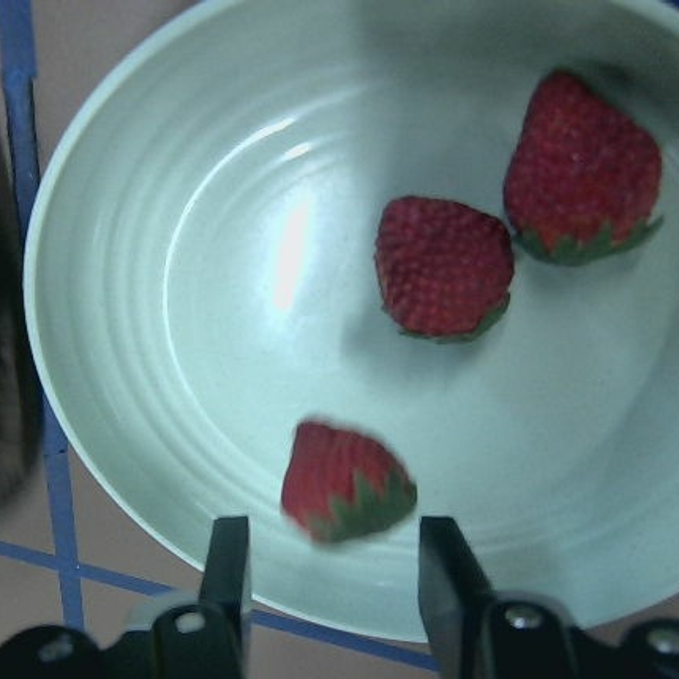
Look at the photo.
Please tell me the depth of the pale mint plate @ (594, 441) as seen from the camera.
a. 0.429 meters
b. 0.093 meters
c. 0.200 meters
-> c
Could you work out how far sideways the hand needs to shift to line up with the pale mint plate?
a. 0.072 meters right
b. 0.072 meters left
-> a
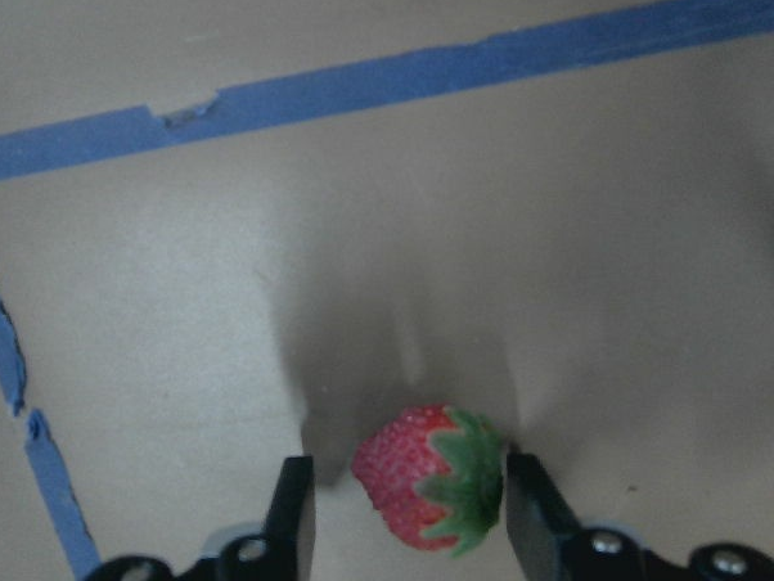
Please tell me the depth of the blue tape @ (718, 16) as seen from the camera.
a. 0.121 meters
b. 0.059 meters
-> a
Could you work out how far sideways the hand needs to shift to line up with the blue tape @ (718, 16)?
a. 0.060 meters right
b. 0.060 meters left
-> a
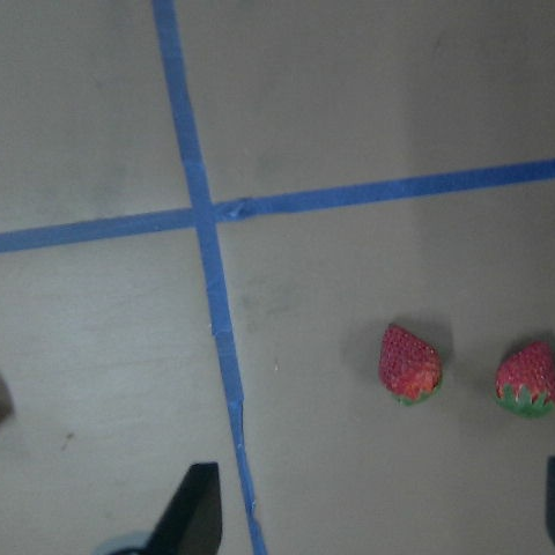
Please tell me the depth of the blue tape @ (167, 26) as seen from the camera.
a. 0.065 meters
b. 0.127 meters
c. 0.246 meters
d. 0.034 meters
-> c
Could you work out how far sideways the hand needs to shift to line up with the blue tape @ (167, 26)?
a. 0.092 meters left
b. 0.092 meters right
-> a
